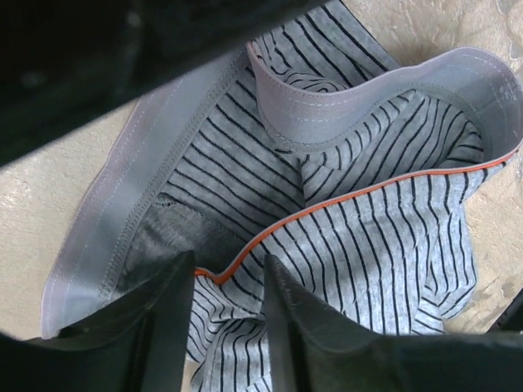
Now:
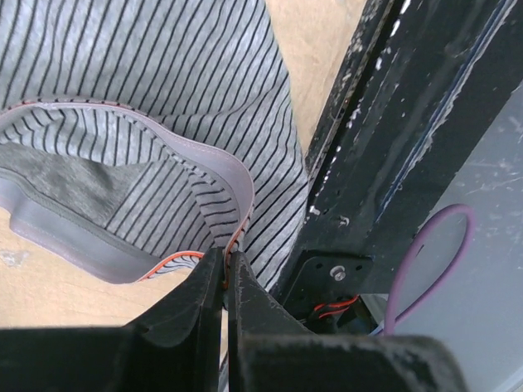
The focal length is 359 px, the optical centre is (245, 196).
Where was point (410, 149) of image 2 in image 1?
out of view
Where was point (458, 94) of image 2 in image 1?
out of view
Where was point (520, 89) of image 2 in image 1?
out of view
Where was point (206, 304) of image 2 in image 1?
on the gripper
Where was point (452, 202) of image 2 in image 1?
out of view
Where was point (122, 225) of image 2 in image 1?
out of view
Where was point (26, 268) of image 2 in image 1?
out of view
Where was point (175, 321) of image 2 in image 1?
on the gripper
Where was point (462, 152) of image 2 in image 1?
out of view
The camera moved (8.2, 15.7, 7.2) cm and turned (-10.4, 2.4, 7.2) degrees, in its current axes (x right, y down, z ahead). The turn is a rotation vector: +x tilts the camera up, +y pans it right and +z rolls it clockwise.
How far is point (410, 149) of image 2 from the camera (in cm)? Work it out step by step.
Same point in image 1: out of view, so can't triangulate
Estimated depth ≈ 25.7 cm
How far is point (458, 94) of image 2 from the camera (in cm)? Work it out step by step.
Same point in image 1: out of view, so can't triangulate
Estimated depth ≈ 23.6 cm
